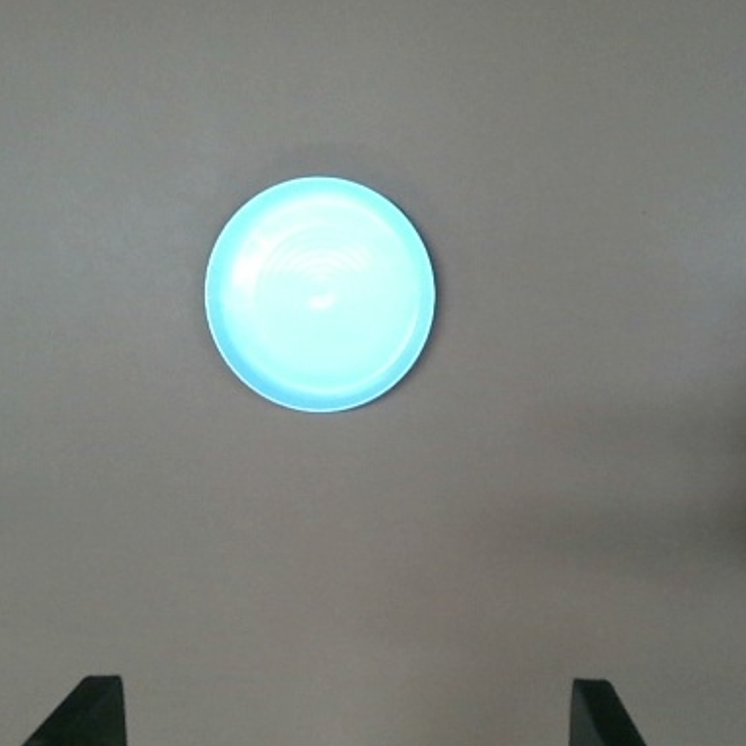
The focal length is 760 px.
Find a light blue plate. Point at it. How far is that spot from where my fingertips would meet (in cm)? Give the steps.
Where the fingertips would meet: pixel (347, 722), depth ≈ 16.4 cm
Light blue plate: pixel (321, 286), depth ≈ 61.1 cm
Ahead = object depth − fingertip depth = 61.1 − 16.4 = 44.7 cm
Right of the fingertips ≈ -4.9 cm
Down from the fingertips ≈ -18.3 cm
Total distance = √(ahead² + right² + down²) = √(44.7² + (-4.9)² + (-18.3)²) = 48.5 cm
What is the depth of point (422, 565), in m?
0.654
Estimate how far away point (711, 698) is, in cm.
65.6
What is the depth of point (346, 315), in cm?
61.5
